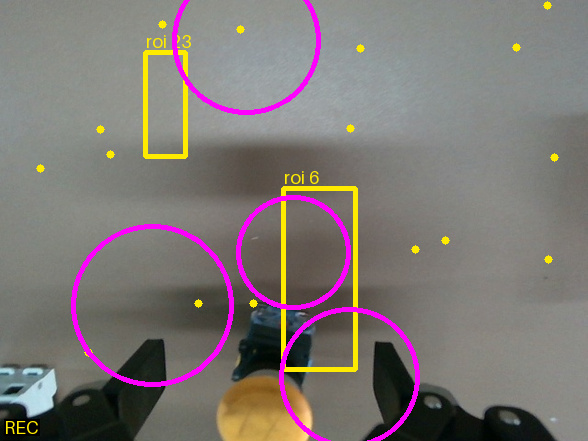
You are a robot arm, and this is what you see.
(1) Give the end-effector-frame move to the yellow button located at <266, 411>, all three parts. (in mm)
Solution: 2 mm to the left, then 13 mm down, then 24 mm back
